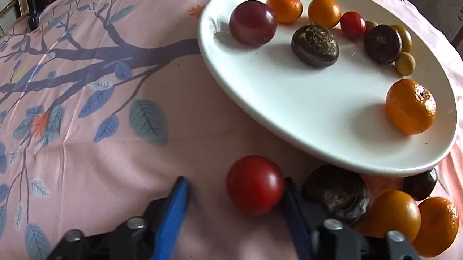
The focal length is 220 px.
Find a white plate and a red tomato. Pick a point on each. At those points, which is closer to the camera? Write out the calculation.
White plate: at (328, 111), depth ≈ 15.1 cm
Red tomato: at (254, 180), depth ≈ 10.2 cm
Compare the depths: 10.2 < 15.1
Closer to the camera: red tomato
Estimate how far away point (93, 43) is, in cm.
20.2
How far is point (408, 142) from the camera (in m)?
0.134
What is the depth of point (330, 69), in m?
0.176
